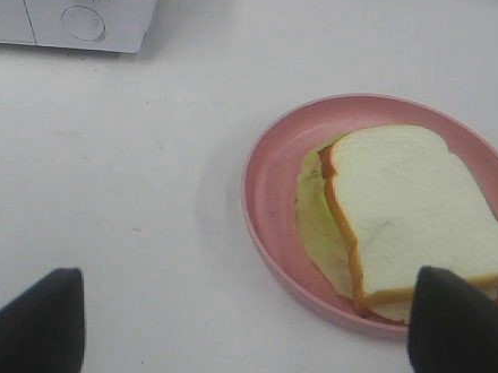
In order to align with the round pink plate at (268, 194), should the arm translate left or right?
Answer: right
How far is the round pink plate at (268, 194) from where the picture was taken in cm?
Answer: 43.1
